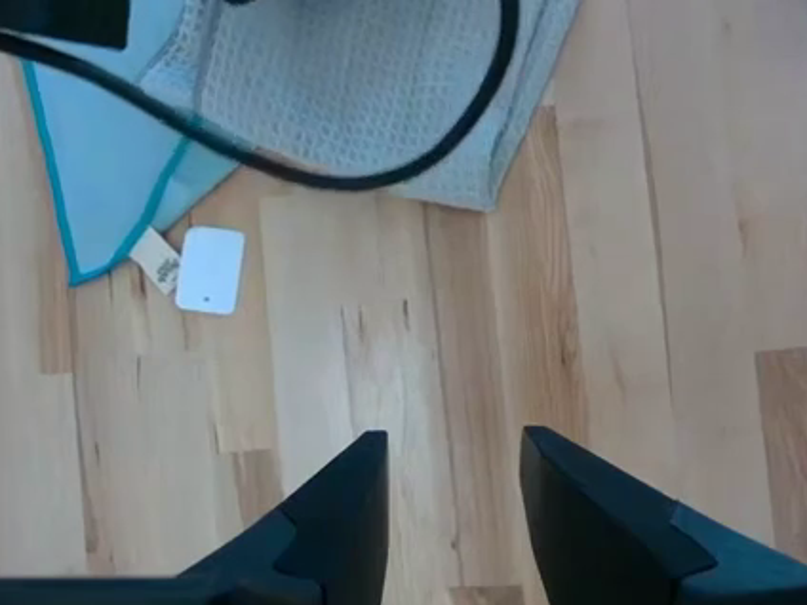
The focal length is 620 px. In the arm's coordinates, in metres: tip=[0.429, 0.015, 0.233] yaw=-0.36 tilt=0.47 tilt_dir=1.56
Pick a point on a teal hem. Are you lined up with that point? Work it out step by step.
Teal hem: pixel (77, 276)
Going straight down, the gripper lands at: (487, 422)
Gap right in the image ≈ -0.251 m
Gap up in the image ≈ 0.089 m
Image right, in the arm's axes = (cos(yaw), sin(yaw)) = (cos(-0.36), sin(-0.36)) = (0.936, -0.352)
Image up, in the arm's axes = (-sin(yaw), cos(yaw)) = (0.352, 0.936)
Move = gap right × image right + gap up × image up = -0.251 × (0.936, -0.352) + 0.089 × (0.352, 0.936) = (-0.204, 0.172) m
Goal = tip + move = (0.429, 0.015) + (-0.204, 0.172) = (0.225, 0.187) m
Distance to move = √((-0.204)² + 0.172²) = 0.267 m
Lined up (within 0.02 m)? 0.267 ≥ 0.02, so no
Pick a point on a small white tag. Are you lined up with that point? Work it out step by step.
Small white tag: pixel (153, 253)
Going straight down, the gripper lands at: (487, 422)
Gap right in the image ≈ -0.199 m
Gap up in the image ≈ 0.102 m
Image right, in the arm's axes = (cos(yaw), sin(yaw)) = (cos(-0.36), sin(-0.36)) = (0.936, -0.352)
Image up, in the arm's axes = (-sin(yaw), cos(yaw)) = (0.352, 0.936)
Move = gap right × image right + gap up × image up = -0.199 × (0.936, -0.352) + 0.102 × (0.352, 0.936) = (-0.150, 0.166) m
Goal = tip + move = (0.429, 0.015) + (-0.150, 0.166) = (0.279, 0.181) m
Distance to move = √((-0.150)² + 0.166²) = 0.224 m
Lined up (within 0.02 m)? 0.224 ≥ 0.02, so no
